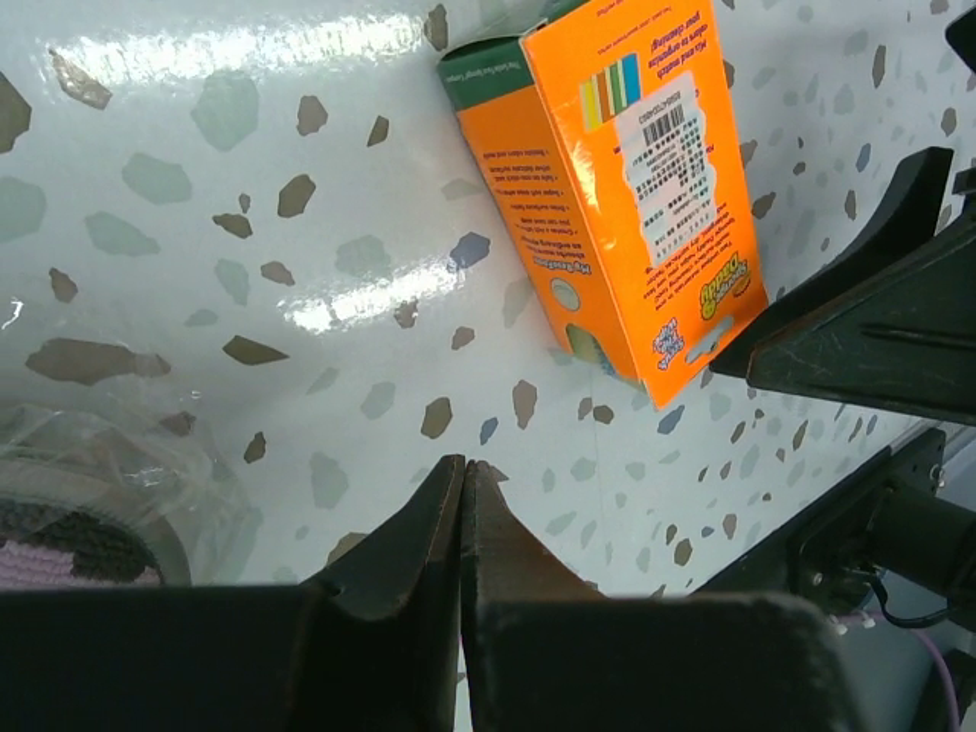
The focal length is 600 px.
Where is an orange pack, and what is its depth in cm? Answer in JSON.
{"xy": [598, 121], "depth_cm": 16.2}
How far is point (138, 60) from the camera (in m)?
0.14
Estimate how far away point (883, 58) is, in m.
0.31
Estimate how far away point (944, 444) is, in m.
0.48
